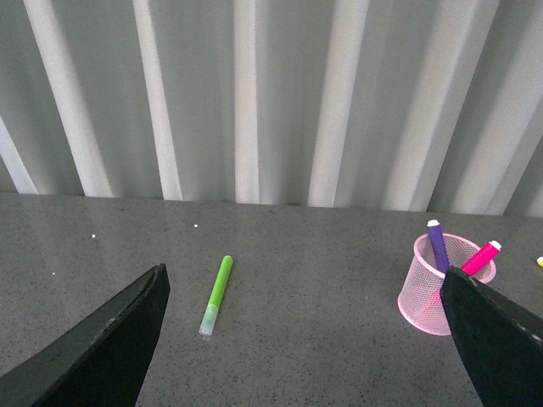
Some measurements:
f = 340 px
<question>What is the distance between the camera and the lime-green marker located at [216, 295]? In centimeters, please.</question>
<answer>43.9 cm</answer>
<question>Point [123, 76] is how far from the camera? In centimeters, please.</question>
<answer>57.4 cm</answer>
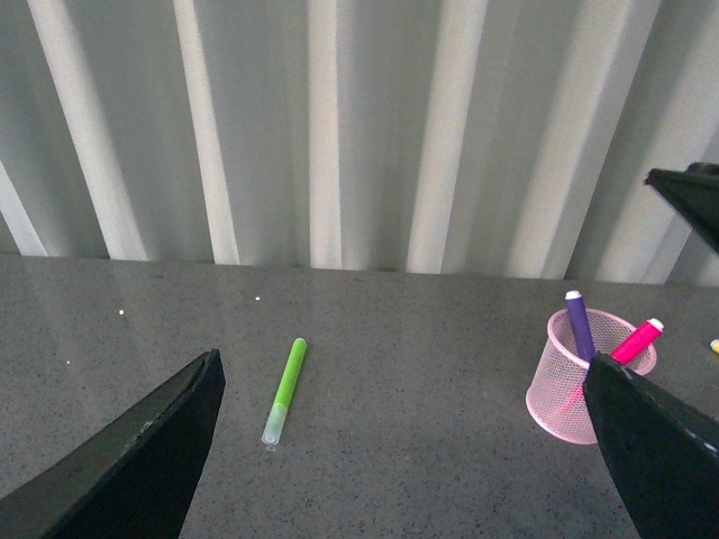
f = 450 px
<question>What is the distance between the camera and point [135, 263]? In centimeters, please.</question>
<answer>65.5 cm</answer>
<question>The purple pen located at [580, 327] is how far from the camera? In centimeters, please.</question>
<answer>37.0 cm</answer>
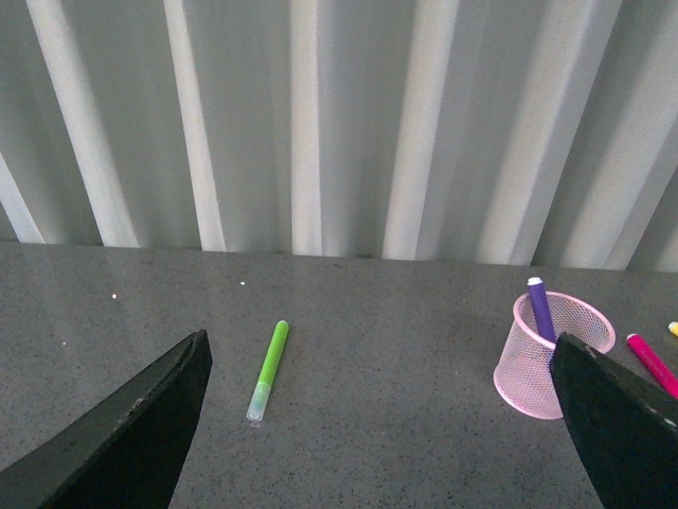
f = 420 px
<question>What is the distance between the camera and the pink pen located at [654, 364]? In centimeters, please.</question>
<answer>48.3 cm</answer>
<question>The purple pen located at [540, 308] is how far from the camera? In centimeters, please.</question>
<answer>41.7 cm</answer>
